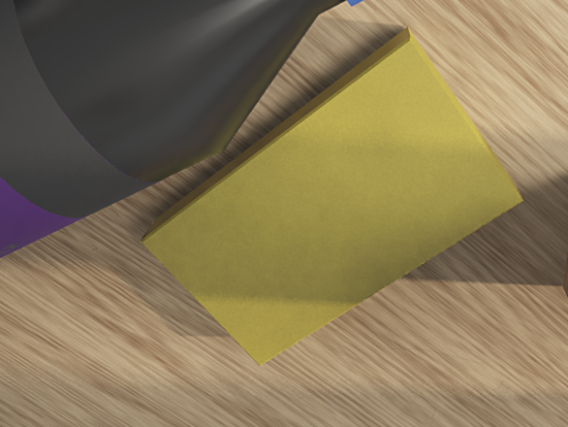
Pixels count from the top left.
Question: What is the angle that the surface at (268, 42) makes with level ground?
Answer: 46 degrees

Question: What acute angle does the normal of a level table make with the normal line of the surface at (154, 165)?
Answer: 50 degrees

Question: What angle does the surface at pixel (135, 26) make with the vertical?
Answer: 61 degrees

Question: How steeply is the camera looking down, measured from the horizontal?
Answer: 66 degrees

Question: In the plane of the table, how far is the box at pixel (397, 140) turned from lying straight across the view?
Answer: 39 degrees

